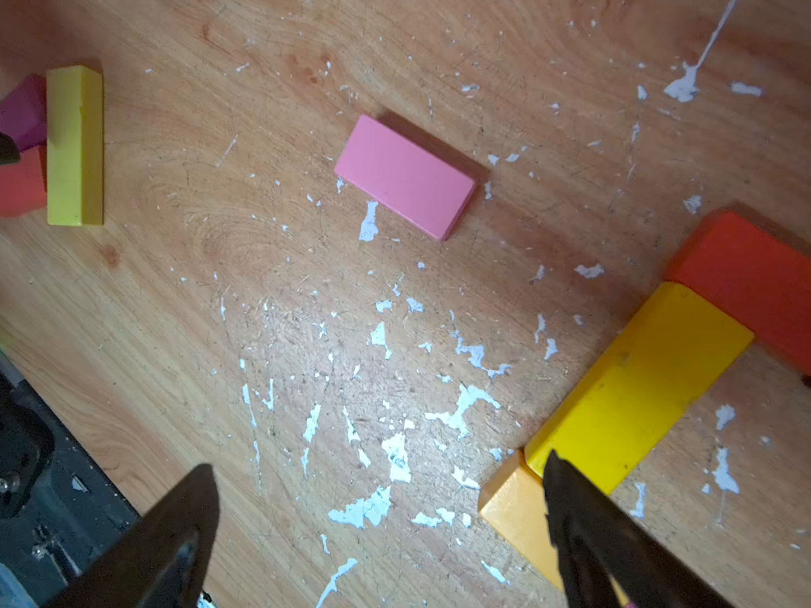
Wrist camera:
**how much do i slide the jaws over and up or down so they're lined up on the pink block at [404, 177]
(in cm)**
Right 0.9 centimetres, up 5.0 centimetres

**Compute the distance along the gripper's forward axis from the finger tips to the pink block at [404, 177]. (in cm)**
10.2 centimetres

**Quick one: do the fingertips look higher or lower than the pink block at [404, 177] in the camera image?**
Lower

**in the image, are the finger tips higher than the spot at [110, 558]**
Yes

